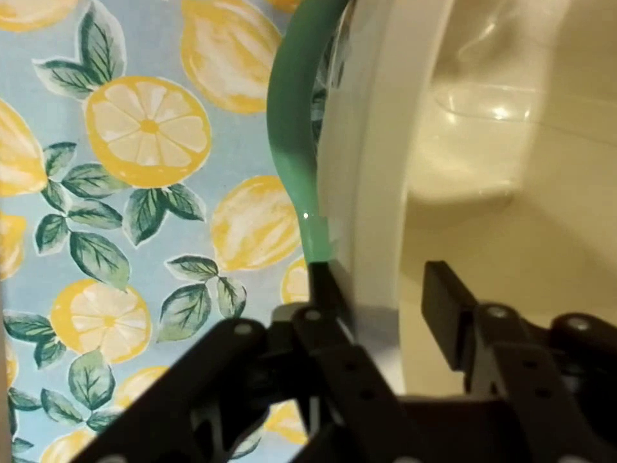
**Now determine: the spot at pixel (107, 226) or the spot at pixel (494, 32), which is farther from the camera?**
The spot at pixel (107, 226)

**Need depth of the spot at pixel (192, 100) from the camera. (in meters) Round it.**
0.31 meters

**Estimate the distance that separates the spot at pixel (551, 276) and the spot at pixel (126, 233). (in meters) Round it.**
0.28 meters

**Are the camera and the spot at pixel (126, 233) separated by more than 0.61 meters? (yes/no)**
No

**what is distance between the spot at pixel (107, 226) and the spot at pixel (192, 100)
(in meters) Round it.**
0.11 meters

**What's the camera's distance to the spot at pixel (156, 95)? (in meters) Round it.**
0.31 meters

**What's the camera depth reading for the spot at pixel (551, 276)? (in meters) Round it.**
0.25 meters

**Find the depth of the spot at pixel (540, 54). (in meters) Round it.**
0.28 meters

